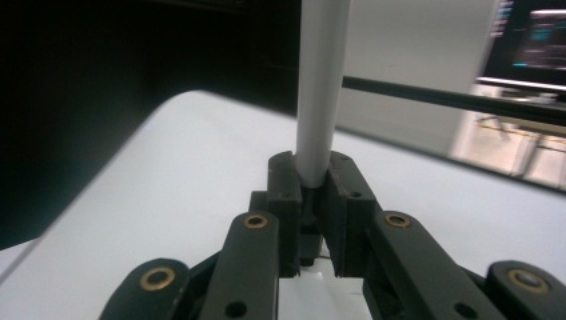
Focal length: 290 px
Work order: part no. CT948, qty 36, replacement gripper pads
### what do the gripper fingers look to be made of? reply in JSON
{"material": "dark plastic, with brass-coloured metal inserts"}

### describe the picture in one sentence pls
A dark robot gripper is closed around a white, rod-like object over a white surface, with part of a lit screen in the blurry background.

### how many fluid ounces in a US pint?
16 US fluid ounces

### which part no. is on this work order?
The part number is CT948.

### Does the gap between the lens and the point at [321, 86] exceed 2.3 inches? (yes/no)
yes

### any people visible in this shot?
No, none visible.

